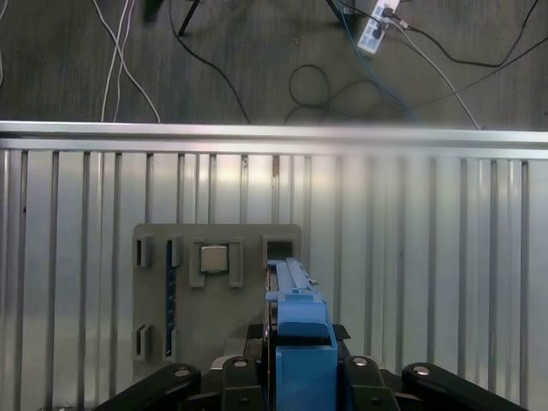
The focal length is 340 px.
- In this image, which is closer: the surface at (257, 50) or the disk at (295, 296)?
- The disk at (295, 296).
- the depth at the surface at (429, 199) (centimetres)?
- 43.2 cm.
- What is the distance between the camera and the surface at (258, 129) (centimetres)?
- 43.0 cm.
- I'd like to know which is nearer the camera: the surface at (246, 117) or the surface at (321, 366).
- The surface at (321, 366).
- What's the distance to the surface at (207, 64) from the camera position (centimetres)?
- 128.2 cm.
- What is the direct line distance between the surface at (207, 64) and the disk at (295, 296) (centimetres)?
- 130.9 cm.
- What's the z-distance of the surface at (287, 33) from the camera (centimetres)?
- 128.4 cm.
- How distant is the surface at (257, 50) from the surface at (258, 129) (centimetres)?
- 99.1 cm.
